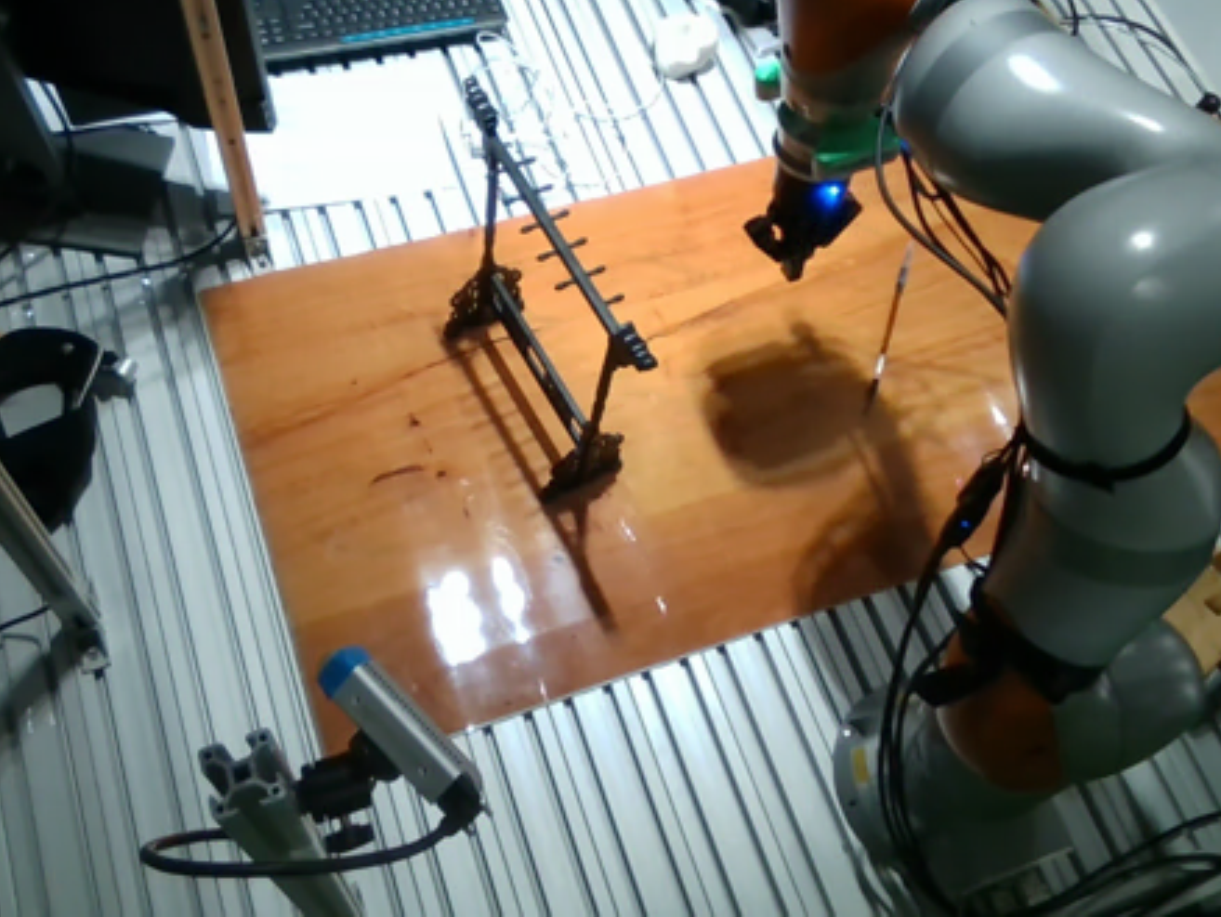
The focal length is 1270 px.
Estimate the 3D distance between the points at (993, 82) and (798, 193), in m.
0.356
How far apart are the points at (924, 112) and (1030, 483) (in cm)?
27.9
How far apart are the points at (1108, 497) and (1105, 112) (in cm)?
25.7
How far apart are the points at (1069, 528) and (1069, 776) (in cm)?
21.3
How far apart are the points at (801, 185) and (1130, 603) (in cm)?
50.7
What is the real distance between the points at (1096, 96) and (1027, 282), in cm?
16.0
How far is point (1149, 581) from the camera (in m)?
0.874
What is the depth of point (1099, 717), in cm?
94.3
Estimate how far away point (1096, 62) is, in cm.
86.4
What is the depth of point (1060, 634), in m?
0.910
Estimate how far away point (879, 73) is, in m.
1.077
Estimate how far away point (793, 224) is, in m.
1.265
